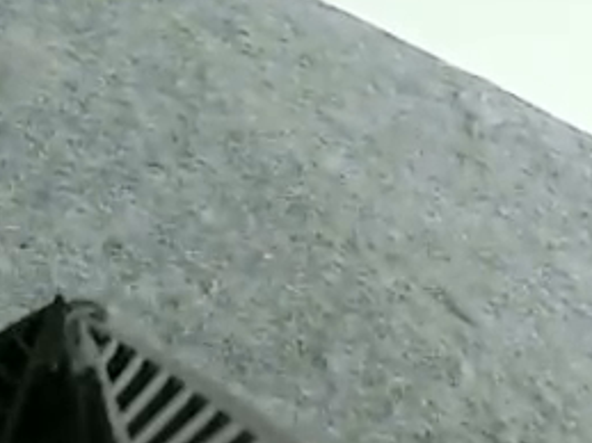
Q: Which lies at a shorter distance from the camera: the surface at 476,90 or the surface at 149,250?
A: surface at 149,250
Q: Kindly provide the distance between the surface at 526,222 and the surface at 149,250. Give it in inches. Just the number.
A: 6.7
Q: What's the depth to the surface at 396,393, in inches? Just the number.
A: 11.6
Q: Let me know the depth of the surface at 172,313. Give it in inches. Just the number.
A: 10.6
